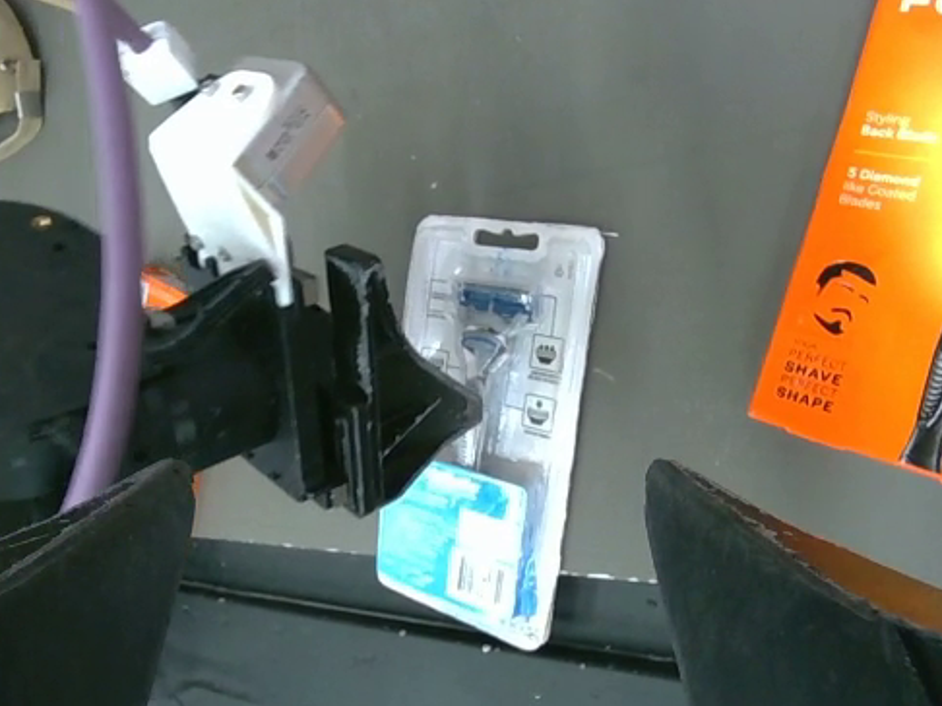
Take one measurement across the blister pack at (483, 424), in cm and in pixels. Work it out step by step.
Actual size ≈ 19.1 cm
Endpoints: (457, 618), (511, 224)
Size in pixels = √((511 − 457)² + (618 − 224)²) = 398 px
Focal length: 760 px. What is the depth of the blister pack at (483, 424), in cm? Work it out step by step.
Depth = focal length × actual size / size in pixels = 760 × 19.1 / 398 = 36.5 cm
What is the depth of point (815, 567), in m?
0.091
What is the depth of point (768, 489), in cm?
30.0
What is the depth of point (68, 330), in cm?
16.9
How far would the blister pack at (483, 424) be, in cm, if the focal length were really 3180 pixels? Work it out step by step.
Depth = focal length × actual size / size in pixels = 3180 × 19.1 / 398 = 152.6 cm
